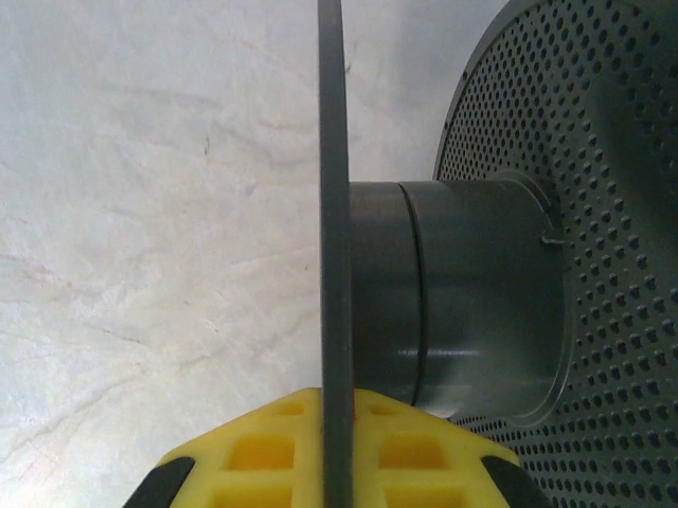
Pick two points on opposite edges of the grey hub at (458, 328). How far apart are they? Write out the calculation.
Real span ~ 6.7 cm
Endpoints: (455, 182), (461, 416)
Span in the image = sqrt((461 - 455)**2 + (416 - 182)**2) = 234 px
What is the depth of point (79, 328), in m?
0.275
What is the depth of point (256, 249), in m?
0.290
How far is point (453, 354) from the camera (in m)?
0.105
